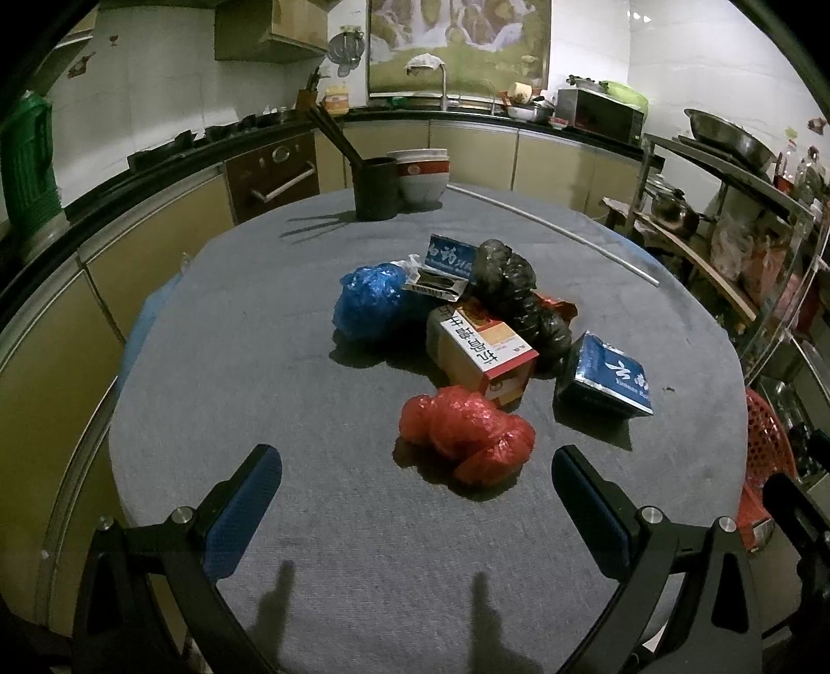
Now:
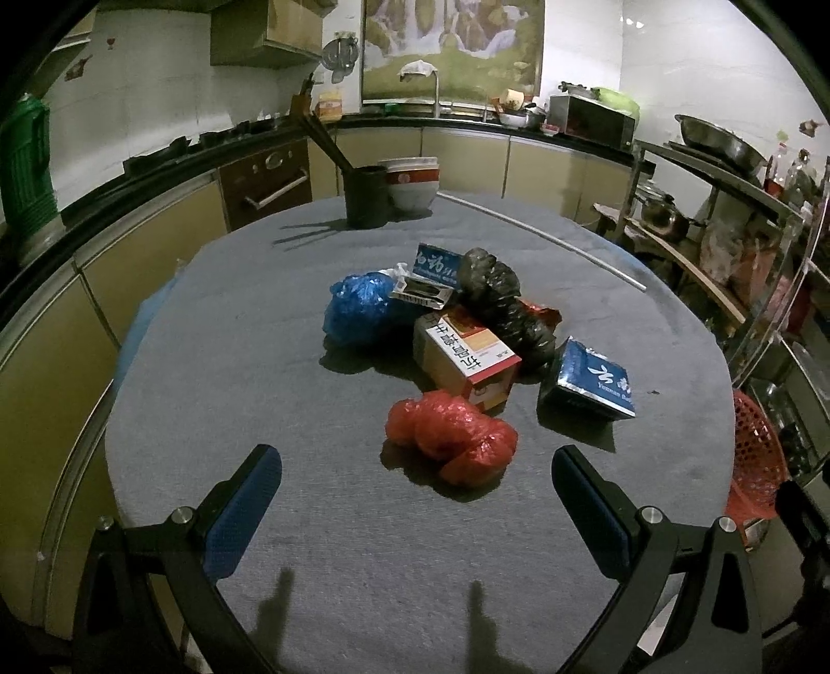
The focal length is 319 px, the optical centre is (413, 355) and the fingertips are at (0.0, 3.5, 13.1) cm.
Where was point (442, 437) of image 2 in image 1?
[458, 435]
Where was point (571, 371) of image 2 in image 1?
[589, 367]
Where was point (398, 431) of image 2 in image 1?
[412, 428]
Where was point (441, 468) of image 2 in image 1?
[457, 467]
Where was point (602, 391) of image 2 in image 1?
[620, 387]
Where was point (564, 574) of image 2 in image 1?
[578, 576]
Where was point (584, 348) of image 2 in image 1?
[601, 343]
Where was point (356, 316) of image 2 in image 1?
[367, 309]
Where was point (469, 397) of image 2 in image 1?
[485, 393]
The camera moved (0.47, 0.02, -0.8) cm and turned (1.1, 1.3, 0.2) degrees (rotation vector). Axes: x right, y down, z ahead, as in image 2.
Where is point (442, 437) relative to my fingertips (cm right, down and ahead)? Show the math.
Match in image 1: (458, 435)
Lens distortion: small
With the camera's turn undone = (458, 435) rotated by (-1.1, -1.3, -0.2) degrees = (451, 441)
Parallax in x = 451 - 442 = 9 px, too small to triangulate
Depth ≈ 18.6 cm
Right of the camera ≈ 1.7 cm
Down from the camera ≈ 5.0 cm
From the fingertips = (right, down, depth) - fingertips = (1.7, 5.0, 18.6) - (0.0, 3.5, 13.1) = (1.7, 1.5, 5.5) cm
Would closing now pinch that exact spot? no
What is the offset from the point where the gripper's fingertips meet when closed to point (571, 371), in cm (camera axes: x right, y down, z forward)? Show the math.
Match in image 1: (589, 367)
Lens distortion: too large to triangulate
Depth ≈ 22.4 cm
Right of the camera ≈ 12.2 cm
Down from the camera ≈ 1.3 cm
From the fingertips = (right, down, depth) - fingertips = (12.2, 1.3, 22.4) - (0.0, 3.5, 13.1) = (12.2, -2.2, 9.3) cm
Would closing now pinch that exact spot? no
